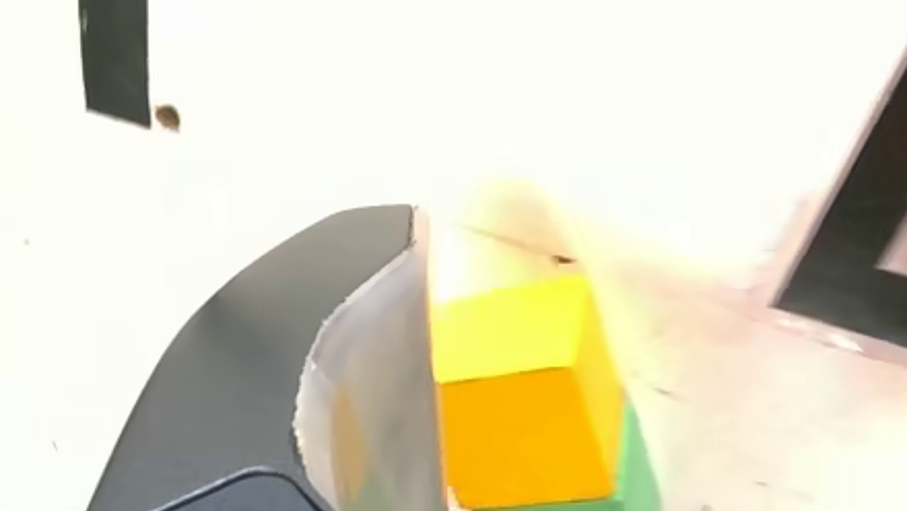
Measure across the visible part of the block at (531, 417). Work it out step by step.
Physical span ≈ 5.4 cm
Opposite edges: (519, 287), (540, 502)
Span in the image = √((540 - 519)² + (502 - 287)²) = 216 px
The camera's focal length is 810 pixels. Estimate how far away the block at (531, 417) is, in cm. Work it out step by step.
Depth = focal length · physical span / span in the image = 810 · 5.4 / 216 = 20.2 cm
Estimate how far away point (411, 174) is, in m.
0.207
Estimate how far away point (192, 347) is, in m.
0.090
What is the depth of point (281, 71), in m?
0.201
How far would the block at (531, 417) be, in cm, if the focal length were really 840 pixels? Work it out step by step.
Depth = focal length · physical span / span in the image = 840 · 5.4 / 216 = 21.0 cm
